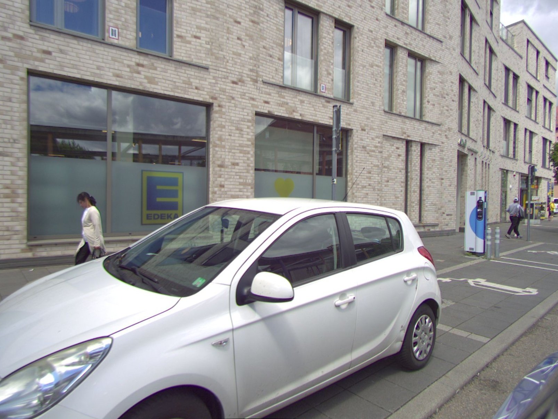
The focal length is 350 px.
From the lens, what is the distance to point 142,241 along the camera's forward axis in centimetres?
293

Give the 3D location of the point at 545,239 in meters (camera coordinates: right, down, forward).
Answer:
(10.84, 1.16, 14.88)

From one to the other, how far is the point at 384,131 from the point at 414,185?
2702mm

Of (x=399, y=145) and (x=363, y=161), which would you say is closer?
(x=363, y=161)

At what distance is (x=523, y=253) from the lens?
34.6 feet

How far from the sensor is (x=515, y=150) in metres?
25.9

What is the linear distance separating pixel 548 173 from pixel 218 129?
34.1 meters

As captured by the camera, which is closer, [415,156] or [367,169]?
[367,169]

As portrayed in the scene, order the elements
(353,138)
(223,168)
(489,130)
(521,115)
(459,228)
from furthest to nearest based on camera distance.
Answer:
(521,115)
(489,130)
(459,228)
(353,138)
(223,168)

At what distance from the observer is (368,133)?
40.2ft

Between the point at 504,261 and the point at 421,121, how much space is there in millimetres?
6652

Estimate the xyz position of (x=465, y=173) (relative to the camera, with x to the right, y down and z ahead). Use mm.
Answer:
(9253, -1734, 17870)

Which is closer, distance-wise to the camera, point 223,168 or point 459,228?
point 223,168

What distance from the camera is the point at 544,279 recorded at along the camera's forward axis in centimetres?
732

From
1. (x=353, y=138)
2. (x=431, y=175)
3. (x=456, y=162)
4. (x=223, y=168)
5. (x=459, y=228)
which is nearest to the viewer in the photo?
(x=223, y=168)

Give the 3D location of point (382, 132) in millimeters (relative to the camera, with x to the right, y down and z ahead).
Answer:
(3720, -2695, 12760)

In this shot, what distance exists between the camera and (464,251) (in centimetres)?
1063

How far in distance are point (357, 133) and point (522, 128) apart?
70.0 feet

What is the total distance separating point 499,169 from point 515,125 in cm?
470

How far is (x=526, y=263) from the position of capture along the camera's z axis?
29.8 feet

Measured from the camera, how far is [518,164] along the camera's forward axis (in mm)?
26226

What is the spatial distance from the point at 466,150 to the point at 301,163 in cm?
1037

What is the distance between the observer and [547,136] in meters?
32.2
